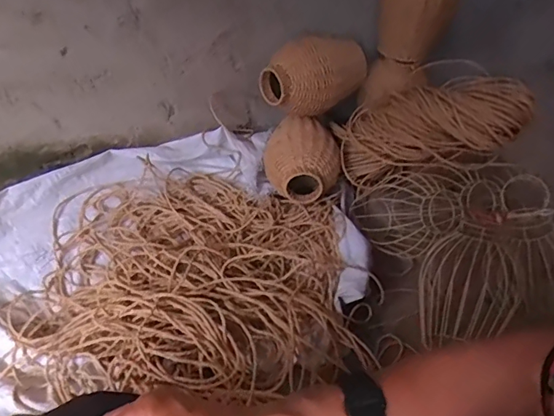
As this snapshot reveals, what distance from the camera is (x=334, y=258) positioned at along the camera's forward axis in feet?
3.256

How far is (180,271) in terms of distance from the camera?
3.022 ft

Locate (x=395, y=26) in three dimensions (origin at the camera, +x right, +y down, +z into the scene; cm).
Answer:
(28.6, -43.8, 111.6)

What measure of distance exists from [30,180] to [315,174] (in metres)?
0.686

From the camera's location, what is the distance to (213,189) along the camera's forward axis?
115.7 cm

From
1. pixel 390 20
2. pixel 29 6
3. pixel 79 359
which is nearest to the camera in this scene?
pixel 79 359

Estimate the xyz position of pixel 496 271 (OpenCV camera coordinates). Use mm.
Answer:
(434, 125, 909)

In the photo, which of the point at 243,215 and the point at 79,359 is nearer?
the point at 79,359

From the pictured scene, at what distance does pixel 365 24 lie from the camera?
1.186 meters

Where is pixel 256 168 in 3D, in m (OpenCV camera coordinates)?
(-0.050, -0.098, 1.137)

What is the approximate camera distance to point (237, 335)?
856 mm

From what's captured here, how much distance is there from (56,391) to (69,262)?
1.012ft

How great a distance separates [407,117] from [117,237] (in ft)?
2.305

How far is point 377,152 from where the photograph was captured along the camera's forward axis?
108.4cm

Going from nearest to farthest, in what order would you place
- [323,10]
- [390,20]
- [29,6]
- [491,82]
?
1. [29,6]
2. [491,82]
3. [390,20]
4. [323,10]

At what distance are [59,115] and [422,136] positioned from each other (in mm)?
831

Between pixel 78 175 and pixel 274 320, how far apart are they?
65.1 cm

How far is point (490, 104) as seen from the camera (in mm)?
934

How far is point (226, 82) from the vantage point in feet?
3.907

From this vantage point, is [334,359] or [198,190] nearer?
[334,359]

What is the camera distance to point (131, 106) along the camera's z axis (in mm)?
1130

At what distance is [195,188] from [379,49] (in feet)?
1.957

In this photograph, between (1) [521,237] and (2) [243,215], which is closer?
(1) [521,237]
